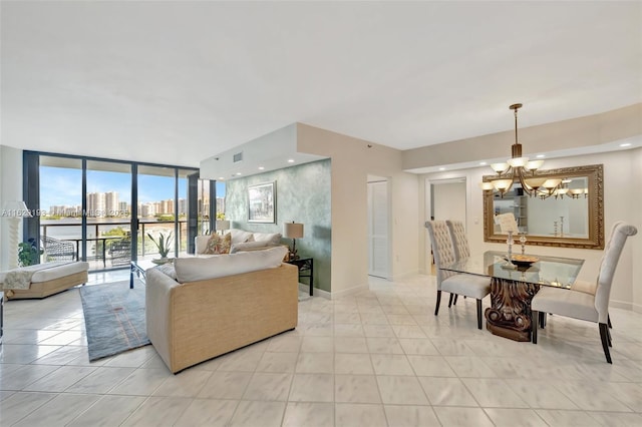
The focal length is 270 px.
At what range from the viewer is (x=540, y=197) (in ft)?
14.0

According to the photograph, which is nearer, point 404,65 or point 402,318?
point 404,65

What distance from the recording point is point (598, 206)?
372 centimetres

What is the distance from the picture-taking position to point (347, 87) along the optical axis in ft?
8.55

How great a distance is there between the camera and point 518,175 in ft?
11.3

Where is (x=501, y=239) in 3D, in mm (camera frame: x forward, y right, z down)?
(4609, 3093, 439)

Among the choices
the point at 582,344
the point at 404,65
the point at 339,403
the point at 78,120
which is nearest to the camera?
the point at 339,403

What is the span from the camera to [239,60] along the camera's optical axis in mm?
2143

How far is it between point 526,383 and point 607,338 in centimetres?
104

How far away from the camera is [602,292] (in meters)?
2.28

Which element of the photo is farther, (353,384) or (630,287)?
(630,287)

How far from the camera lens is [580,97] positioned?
2822 millimetres

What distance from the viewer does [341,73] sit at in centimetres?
234

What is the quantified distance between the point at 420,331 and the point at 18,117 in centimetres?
550

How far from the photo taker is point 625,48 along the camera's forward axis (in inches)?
78.6

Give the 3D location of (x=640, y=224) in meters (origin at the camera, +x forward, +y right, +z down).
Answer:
(3.42, 4.07, 0.13)

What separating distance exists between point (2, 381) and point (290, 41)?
3371 mm

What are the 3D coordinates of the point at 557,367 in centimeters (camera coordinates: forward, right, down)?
(223, 196, 128)

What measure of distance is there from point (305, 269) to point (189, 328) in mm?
2257

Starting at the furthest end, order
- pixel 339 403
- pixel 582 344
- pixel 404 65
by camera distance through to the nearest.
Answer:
pixel 582 344
pixel 404 65
pixel 339 403

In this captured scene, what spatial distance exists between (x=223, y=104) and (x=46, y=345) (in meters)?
3.01

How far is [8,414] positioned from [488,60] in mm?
4195

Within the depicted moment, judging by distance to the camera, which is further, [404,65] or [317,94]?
[317,94]
